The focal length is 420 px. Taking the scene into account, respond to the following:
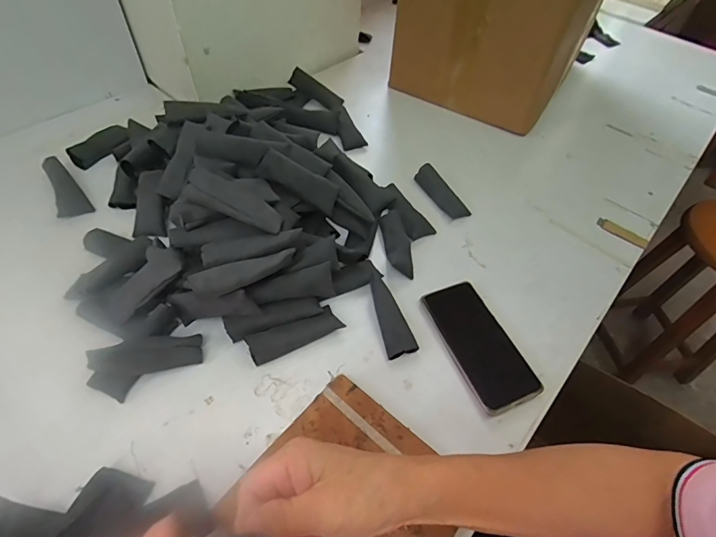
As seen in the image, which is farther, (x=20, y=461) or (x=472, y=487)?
(x=20, y=461)

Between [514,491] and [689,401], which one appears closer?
[514,491]

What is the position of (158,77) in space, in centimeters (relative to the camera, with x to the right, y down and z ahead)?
(-36.9, -35.6, 79.9)

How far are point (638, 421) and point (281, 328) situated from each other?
755 mm

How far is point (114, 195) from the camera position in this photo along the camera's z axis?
1.983ft

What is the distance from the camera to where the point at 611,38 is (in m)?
1.054

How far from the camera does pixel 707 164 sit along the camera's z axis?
6.027 feet

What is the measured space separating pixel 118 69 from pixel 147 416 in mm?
643

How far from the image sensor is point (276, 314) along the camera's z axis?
0.477 metres

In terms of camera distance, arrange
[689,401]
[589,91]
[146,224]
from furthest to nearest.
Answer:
1. [689,401]
2. [589,91]
3. [146,224]

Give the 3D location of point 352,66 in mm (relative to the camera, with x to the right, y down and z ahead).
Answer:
(-11, -465, 969)

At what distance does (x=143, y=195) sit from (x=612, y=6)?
1.323 metres

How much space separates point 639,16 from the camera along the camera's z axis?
1.148m

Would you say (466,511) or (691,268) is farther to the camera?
(691,268)

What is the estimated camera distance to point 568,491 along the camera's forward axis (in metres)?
0.277

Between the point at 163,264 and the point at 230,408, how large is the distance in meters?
0.172

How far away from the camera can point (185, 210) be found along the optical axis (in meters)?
0.453

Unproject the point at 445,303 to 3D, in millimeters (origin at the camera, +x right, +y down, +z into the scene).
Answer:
(114, 45, 536)

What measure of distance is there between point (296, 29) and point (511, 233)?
54.1 centimetres

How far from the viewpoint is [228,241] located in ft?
1.486

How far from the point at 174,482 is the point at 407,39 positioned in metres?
0.782

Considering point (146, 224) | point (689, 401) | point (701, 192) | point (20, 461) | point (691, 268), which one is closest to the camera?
point (20, 461)

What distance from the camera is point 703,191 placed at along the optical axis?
1.937m
